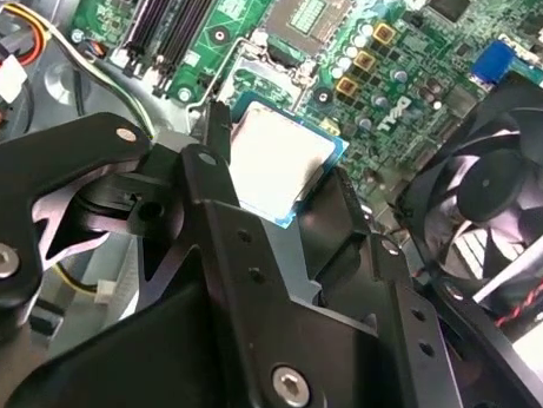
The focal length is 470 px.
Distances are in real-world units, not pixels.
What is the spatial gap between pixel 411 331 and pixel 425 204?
0.183 meters

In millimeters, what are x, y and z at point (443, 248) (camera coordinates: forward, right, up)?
(237, 85, -22)

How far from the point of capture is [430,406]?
75mm

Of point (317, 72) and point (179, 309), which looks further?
point (317, 72)

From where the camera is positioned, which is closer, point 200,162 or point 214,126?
point 200,162

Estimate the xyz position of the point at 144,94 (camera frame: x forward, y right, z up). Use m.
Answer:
(0.298, -0.083, 0.071)

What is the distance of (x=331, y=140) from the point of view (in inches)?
5.82

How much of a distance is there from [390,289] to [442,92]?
0.231 m

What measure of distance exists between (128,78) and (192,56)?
45mm

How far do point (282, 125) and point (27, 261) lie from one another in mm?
93

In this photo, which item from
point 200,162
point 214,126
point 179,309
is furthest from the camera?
point 214,126

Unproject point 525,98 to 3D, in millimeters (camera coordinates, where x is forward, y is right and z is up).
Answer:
(230, 122, 51)

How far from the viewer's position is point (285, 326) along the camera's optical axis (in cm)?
7.3

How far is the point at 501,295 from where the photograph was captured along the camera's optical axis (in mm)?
199

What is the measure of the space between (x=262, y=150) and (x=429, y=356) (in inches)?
3.20

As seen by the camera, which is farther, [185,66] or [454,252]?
[185,66]

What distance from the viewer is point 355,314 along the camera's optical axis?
4.22 inches

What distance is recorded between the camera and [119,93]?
11.30 inches

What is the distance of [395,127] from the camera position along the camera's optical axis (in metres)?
0.312

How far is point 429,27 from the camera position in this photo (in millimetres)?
277

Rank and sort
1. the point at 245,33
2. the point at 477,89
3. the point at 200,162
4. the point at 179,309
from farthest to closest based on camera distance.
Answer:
the point at 477,89 → the point at 245,33 → the point at 200,162 → the point at 179,309

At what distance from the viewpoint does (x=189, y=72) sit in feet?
0.936

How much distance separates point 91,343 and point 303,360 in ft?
0.099
